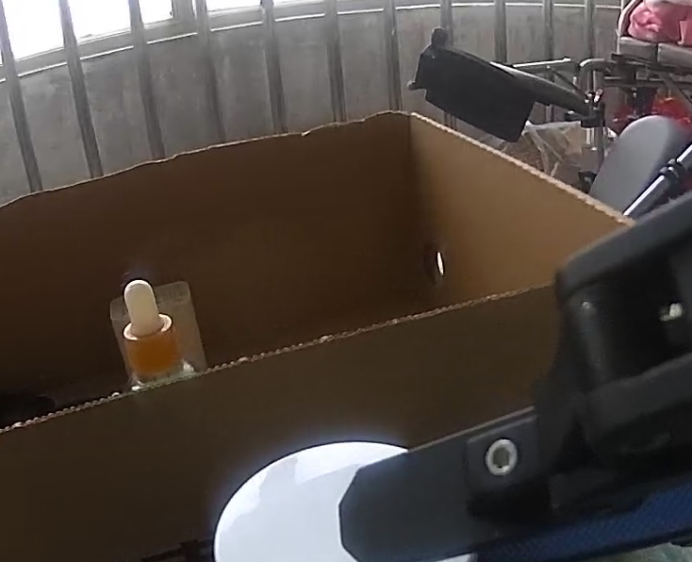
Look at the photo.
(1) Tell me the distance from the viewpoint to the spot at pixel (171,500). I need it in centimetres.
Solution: Roughly 17.7 centimetres from the viewpoint.
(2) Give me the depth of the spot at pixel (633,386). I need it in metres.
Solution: I'd estimate 0.062 metres.
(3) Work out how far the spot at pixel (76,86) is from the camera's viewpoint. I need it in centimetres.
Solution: 157.3 centimetres.
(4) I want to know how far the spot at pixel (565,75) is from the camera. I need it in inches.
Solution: Somewhere near 56.1 inches.
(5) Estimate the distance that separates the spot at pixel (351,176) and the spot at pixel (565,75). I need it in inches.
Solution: Estimated: 46.4 inches.
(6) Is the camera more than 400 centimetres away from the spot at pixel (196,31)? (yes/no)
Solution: No
